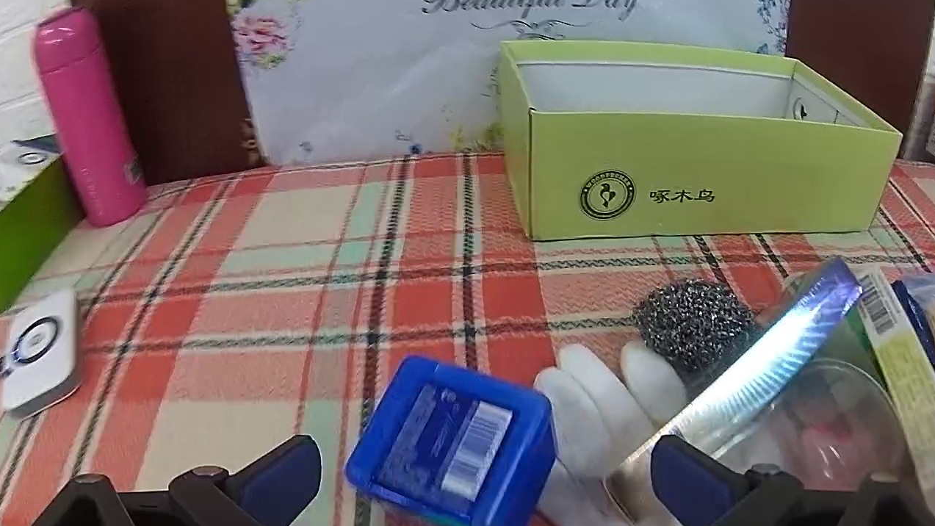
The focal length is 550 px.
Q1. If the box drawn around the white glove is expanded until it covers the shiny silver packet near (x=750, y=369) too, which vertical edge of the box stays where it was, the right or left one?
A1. left

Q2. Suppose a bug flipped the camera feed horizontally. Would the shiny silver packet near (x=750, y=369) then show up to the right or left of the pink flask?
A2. left

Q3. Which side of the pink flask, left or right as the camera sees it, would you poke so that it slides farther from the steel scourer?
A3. right

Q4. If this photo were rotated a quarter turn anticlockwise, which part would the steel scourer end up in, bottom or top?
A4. top

